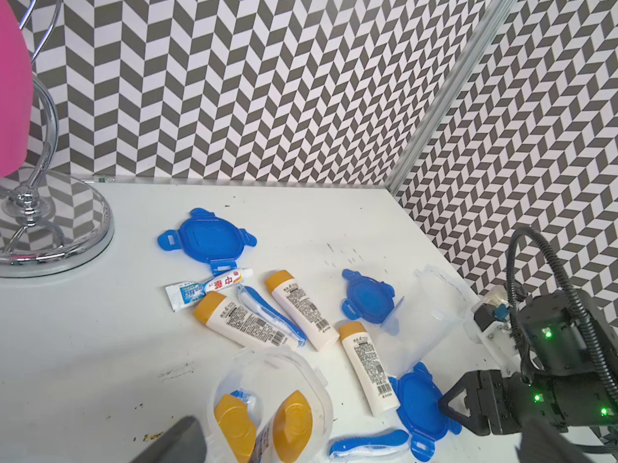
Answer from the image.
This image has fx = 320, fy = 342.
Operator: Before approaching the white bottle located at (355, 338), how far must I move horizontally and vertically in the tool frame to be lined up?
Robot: right by 1.1cm, then down by 22.0cm
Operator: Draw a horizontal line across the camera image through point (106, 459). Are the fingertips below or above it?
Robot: above
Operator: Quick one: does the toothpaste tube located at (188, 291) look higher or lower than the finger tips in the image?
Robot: higher
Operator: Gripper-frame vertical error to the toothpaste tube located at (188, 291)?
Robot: down by 13.5cm
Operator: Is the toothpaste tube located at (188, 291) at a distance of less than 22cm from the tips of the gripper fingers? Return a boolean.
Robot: false
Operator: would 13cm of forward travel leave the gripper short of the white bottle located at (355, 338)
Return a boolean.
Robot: true
